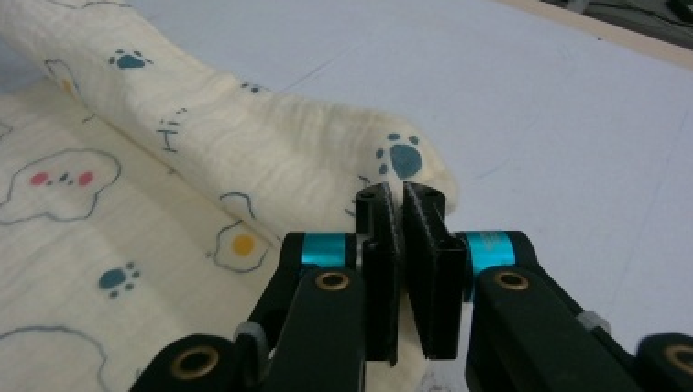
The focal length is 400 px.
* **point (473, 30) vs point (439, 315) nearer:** Point (439, 315)
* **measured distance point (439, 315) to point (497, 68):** 23.8 cm
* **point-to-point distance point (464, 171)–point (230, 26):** 21.1 cm
